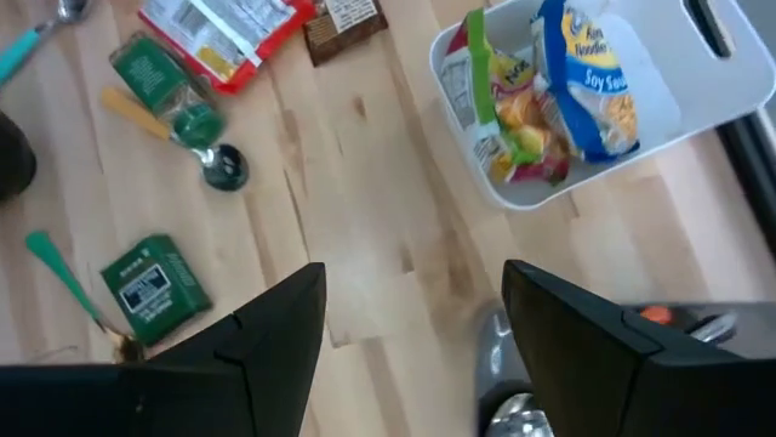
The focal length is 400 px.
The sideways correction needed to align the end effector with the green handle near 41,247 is 0.342 m left.
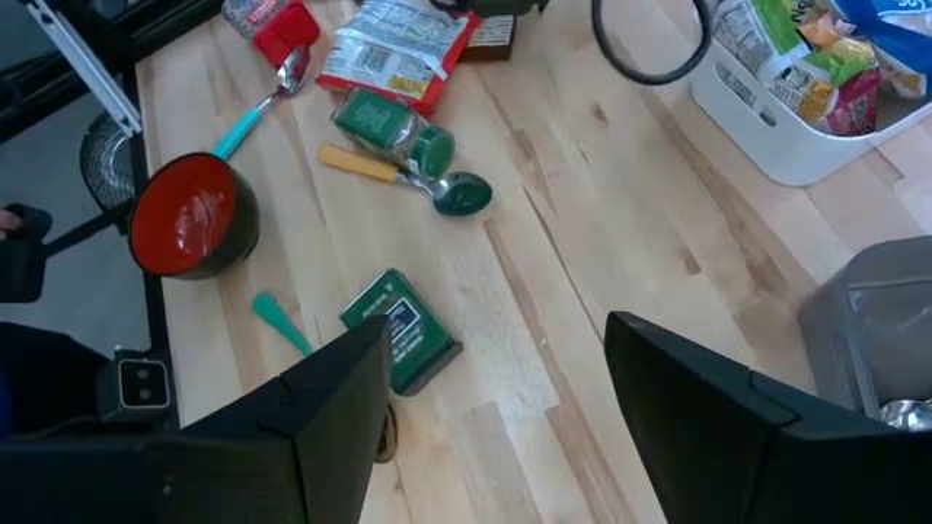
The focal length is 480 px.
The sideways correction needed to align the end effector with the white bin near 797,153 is 0.201 m right.
